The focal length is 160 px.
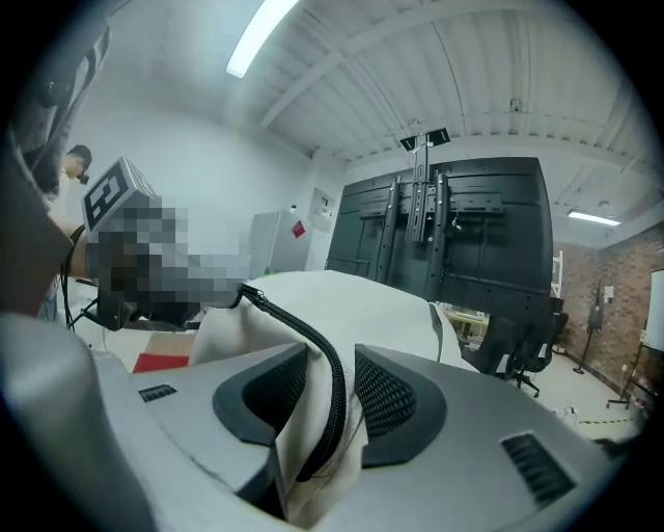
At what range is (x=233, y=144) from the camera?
1.608m

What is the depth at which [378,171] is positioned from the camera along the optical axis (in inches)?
93.98

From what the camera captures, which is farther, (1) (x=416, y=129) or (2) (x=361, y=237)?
(1) (x=416, y=129)

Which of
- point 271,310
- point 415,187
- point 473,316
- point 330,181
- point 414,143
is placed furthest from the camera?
point 330,181

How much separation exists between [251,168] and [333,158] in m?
1.533

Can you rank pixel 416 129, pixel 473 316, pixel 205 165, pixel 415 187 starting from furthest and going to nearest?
pixel 473 316 > pixel 416 129 > pixel 205 165 > pixel 415 187

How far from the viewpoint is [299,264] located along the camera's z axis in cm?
191.1

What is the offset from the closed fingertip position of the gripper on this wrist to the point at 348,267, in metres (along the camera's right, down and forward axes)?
(0.115, -0.035, 0.881)

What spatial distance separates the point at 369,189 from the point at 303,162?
1945 mm

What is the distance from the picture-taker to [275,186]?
2095 mm

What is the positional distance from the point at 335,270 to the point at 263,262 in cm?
98.4

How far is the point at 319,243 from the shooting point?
2.585 m

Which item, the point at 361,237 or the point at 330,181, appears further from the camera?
the point at 330,181

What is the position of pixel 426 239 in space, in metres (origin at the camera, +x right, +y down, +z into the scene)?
(0.422, -0.111, 0.624)

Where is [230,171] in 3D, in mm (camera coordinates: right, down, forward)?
(-1298, -1202, 1657)

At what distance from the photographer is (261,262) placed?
1.671 m

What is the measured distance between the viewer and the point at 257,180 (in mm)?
1915

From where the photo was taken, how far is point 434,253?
51.4 cm

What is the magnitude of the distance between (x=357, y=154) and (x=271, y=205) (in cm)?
178.5

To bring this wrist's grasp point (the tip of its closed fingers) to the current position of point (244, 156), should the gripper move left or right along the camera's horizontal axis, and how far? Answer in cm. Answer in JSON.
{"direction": "left", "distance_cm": 117.8}

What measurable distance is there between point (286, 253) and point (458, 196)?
1.614m

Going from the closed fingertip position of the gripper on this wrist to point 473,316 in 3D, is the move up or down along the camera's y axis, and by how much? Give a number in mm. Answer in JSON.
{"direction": "down", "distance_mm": 718}

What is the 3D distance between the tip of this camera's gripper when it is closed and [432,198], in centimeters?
73.6

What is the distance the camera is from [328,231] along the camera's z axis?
2.684 meters

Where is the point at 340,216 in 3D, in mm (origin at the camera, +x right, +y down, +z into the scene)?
(76, -373, 1185)

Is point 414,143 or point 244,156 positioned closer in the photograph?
point 414,143

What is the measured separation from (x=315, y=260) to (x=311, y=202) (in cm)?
94.8
